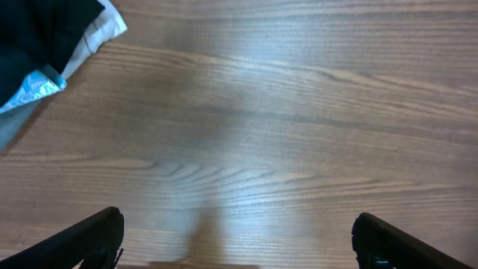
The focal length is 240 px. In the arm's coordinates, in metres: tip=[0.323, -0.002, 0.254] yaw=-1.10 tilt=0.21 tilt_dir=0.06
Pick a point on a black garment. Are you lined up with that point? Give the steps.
Black garment: pixel (43, 25)
Going straight down, the gripper lands at: (224, 110)
Offset right in the picture ≈ -0.168 m
Offset up in the picture ≈ 0.096 m
Picture right, in the arm's axes = (cos(yaw), sin(yaw)) = (cos(-1.10), sin(-1.10)) = (0.454, -0.891)
Picture up, in the arm's axes = (-sin(yaw), cos(yaw)) = (0.891, 0.454)
Move = offset right × picture right + offset up × picture up = -0.168 × (0.454, -0.891) + 0.096 × (0.891, 0.454) = (0.009, 0.193) m
Goal = tip + move = (0.323, -0.002) + (0.009, 0.193) = (0.332, 0.191) m
Length of the move = √(0.009² + 0.193²) = 0.193 m
Lined up (within 0.02 m)? 0.193 ≥ 0.02, so no
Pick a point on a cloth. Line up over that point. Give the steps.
Cloth: pixel (107, 27)
Going straight down, the gripper lands at: (224, 110)
Offset right in the picture ≈ -0.141 m
Offset up in the picture ≈ 0.106 m
Picture right, in the arm's axes = (cos(yaw), sin(yaw)) = (cos(-1.10), sin(-1.10)) = (0.454, -0.891)
Picture up, in the arm's axes = (-sin(yaw), cos(yaw)) = (0.891, 0.454)
Move = offset right × picture right + offset up × picture up = -0.141 × (0.454, -0.891) + 0.106 × (0.891, 0.454) = (0.030, 0.174) m
Goal = tip + move = (0.323, -0.002) + (0.030, 0.174) = (0.353, 0.172) m
Length of the move = √(0.030² + 0.174²) = 0.177 m
Lined up already (within 0.02 m)? 0.177 ≥ 0.02, so no
